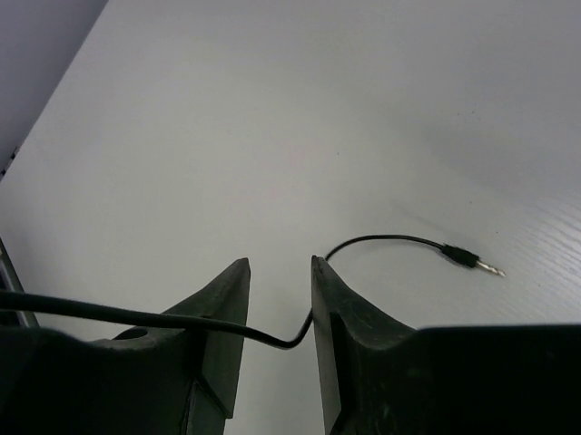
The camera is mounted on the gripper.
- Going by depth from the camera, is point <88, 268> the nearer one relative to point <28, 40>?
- Yes
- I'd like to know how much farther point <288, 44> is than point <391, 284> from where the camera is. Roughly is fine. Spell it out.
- Nine centimetres
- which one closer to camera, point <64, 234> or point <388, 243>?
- Point <388, 243>
